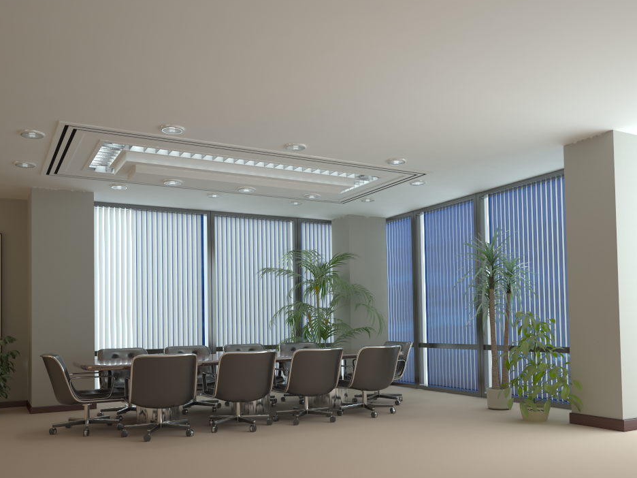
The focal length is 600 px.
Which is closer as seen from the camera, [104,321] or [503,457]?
[503,457]

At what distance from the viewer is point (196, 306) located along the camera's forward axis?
388 inches

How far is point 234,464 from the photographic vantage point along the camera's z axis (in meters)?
4.71

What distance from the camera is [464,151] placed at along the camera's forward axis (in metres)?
6.91

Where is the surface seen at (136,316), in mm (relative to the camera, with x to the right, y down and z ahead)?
(-2867, 1226, 9387)

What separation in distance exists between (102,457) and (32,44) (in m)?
3.29

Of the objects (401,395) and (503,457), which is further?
(401,395)

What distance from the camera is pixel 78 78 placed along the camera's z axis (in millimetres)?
4786

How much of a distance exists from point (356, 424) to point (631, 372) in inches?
114

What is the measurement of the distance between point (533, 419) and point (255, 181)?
14.1 feet

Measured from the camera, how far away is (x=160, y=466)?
4.68 meters

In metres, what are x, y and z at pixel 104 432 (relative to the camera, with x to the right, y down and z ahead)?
(-2.30, 2.07, 6.27)

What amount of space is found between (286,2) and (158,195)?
5585mm

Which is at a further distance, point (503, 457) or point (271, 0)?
point (503, 457)

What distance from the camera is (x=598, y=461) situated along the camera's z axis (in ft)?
15.0

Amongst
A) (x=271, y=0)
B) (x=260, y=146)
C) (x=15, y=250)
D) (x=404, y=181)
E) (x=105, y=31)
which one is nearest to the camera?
(x=271, y=0)

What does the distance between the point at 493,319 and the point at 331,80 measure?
13.3ft

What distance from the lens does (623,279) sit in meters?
6.06

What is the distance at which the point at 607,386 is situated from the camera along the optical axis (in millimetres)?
6000

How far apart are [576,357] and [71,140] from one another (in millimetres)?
5760

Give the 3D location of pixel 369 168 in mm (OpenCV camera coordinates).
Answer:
(635, -861, 7550)

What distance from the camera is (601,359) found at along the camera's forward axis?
240 inches

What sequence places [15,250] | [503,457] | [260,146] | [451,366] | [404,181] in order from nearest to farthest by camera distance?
[503,457], [260,146], [404,181], [15,250], [451,366]
